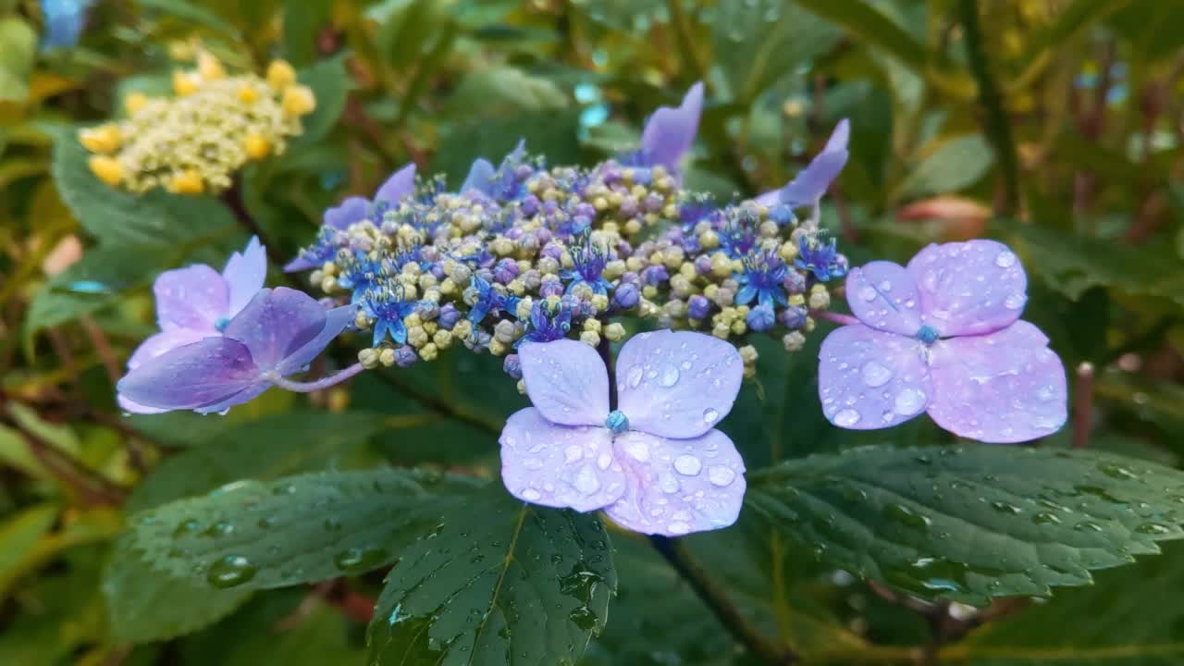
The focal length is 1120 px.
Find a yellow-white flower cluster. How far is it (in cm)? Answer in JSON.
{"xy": [199, 129], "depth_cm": 22.2}
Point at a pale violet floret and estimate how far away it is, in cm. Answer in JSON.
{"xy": [943, 348], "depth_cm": 15.3}
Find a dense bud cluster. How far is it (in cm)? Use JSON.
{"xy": [563, 260], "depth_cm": 15.5}
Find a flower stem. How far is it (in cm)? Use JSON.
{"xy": [318, 382], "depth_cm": 15.3}
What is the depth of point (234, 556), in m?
0.171
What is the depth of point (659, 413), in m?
0.144
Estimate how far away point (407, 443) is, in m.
0.264
